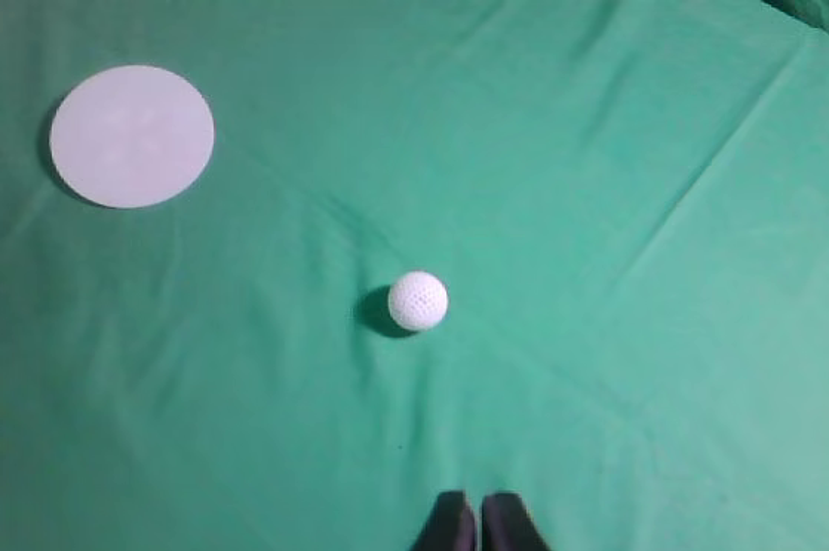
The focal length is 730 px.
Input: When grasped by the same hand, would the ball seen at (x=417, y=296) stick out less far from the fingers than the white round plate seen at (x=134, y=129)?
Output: Yes
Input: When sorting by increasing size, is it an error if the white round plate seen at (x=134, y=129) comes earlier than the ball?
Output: Yes
